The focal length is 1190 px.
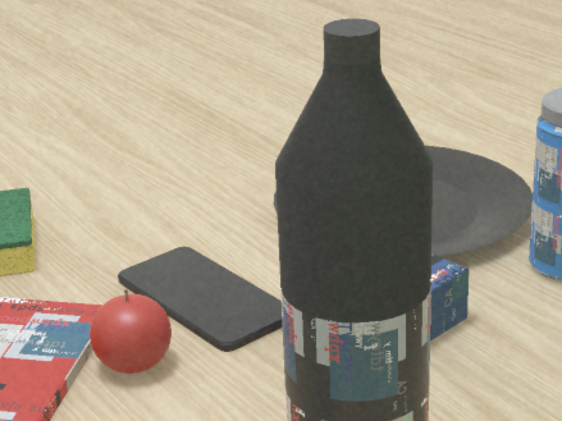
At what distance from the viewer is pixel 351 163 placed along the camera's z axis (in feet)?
2.058

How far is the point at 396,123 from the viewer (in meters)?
0.637

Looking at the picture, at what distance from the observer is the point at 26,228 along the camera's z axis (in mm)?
1052

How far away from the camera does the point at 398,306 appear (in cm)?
66.4

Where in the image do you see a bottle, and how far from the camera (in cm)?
(355, 287), 65.1 cm

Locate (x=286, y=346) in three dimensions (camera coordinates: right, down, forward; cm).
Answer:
(0.3, 8.0, 70.5)

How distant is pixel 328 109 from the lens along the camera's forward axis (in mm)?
632

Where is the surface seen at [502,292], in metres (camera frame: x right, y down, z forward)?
(0.182, 0.067, 0.985)

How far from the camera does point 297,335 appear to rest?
685 millimetres

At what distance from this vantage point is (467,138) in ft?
4.169

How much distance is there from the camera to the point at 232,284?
0.998 m
